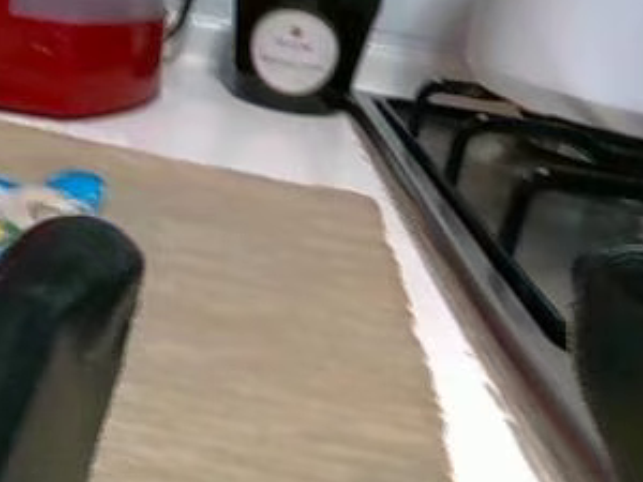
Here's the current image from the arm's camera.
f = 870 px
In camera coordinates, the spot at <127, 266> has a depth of 9 cm.
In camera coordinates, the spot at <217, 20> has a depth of 67 cm.
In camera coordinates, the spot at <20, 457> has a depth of 6 cm.
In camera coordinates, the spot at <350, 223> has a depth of 39 cm.
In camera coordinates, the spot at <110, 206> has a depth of 35 cm.
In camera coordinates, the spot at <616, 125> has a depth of 48 cm.
